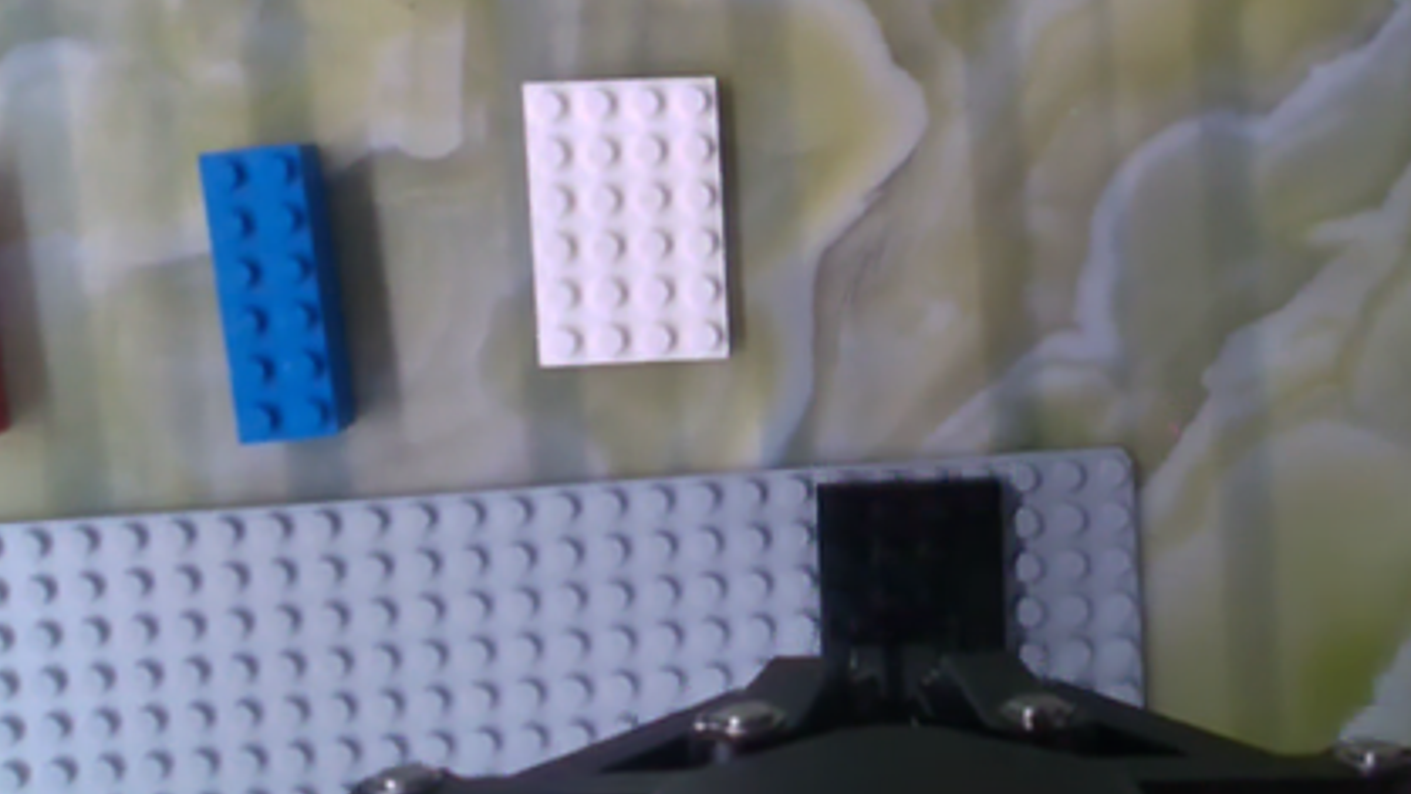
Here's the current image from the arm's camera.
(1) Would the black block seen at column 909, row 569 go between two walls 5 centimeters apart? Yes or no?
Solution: Yes.
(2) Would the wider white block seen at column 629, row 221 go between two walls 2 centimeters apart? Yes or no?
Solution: No.
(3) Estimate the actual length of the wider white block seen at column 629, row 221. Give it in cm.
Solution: Around 4.8 centimeters.
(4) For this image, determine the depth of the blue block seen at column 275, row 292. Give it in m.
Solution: Around 0.248 meters.
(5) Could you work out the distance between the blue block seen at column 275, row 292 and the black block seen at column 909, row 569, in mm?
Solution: Around 115 millimeters.
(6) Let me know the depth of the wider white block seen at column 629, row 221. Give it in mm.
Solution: Around 258 millimeters.
